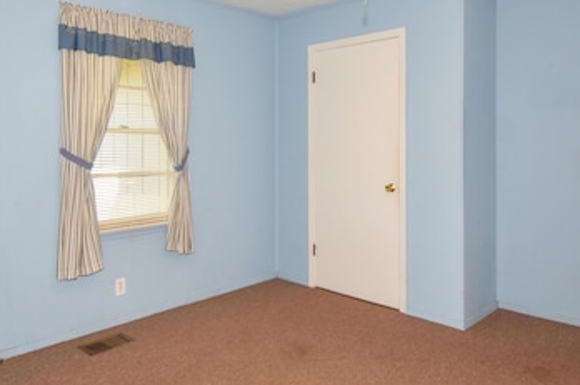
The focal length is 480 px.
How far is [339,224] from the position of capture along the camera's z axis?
13.9 feet

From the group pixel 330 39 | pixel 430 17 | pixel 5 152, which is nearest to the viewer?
pixel 5 152

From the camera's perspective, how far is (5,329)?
9.89ft

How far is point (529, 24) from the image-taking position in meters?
3.57

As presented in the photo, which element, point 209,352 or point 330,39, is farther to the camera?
point 330,39

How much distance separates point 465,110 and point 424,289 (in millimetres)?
1360

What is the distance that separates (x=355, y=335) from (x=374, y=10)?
2.48m

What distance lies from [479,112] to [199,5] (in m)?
2.39

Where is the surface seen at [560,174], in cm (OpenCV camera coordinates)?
(198, -15, 356)

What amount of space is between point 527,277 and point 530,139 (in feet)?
3.47

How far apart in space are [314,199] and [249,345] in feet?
5.09

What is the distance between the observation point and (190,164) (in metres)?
3.92

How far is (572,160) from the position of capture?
11.5 ft

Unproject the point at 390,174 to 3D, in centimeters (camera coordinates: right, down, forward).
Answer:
(80, -16, 384)

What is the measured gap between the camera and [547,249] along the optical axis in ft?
12.1

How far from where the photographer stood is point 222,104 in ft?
13.5

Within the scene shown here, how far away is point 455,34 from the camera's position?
335cm

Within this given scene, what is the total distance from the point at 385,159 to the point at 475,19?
1246 millimetres

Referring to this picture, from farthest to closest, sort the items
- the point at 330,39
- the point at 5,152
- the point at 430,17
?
the point at 330,39 > the point at 430,17 > the point at 5,152

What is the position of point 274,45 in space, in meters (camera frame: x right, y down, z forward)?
(-0.16, -1.45, 4.56)

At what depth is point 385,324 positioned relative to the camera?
3.65 meters

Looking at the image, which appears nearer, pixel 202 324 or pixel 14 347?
pixel 14 347

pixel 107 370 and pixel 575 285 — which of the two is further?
pixel 575 285
